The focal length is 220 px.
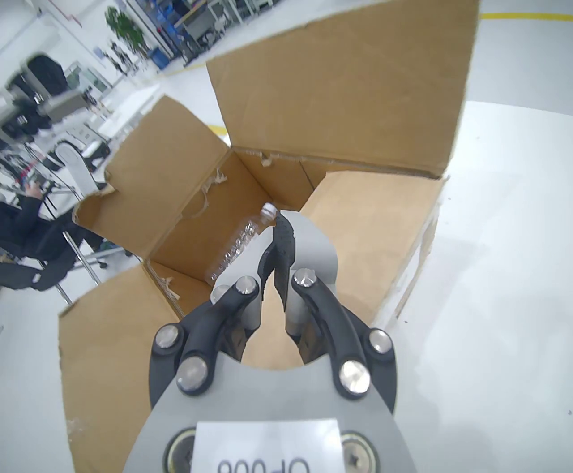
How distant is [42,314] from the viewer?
6.626ft

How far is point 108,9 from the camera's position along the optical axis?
13.981ft

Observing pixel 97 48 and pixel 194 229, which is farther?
pixel 97 48

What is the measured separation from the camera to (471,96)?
1.023 metres

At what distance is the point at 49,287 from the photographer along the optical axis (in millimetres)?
1390

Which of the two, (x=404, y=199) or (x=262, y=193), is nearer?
(x=404, y=199)

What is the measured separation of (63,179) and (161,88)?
272.1cm

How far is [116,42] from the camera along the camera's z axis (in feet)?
15.657

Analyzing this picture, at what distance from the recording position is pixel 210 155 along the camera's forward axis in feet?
1.152

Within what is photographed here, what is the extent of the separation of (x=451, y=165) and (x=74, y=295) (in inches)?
110.81

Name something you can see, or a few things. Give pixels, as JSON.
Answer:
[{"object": "bottle", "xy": [237, 251]}]

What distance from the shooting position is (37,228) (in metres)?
1.349

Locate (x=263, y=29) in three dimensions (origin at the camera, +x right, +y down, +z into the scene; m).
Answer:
(-0.167, -3.151, 3.176)

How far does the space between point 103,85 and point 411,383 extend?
762.7 cm

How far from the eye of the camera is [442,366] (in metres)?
0.227

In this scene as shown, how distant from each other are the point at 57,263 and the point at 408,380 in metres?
2.079

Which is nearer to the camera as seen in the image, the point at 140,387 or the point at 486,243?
the point at 140,387

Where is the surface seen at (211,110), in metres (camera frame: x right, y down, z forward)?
(-0.763, -1.436, 2.526)
